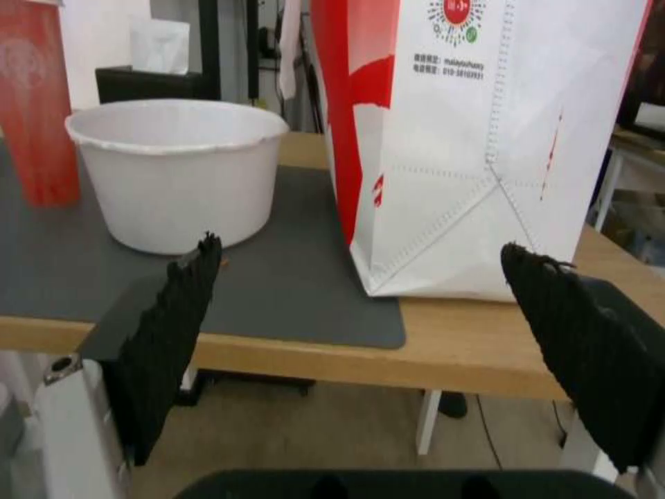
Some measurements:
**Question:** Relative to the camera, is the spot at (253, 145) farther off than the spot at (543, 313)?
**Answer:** Yes

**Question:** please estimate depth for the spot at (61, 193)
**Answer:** Close to 0.413 meters.

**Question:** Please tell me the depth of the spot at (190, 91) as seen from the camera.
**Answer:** Around 0.699 meters.

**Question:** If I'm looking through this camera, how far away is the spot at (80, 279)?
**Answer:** It's about 0.313 meters away.

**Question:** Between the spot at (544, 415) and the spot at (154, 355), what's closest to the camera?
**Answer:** That would be the spot at (154, 355).

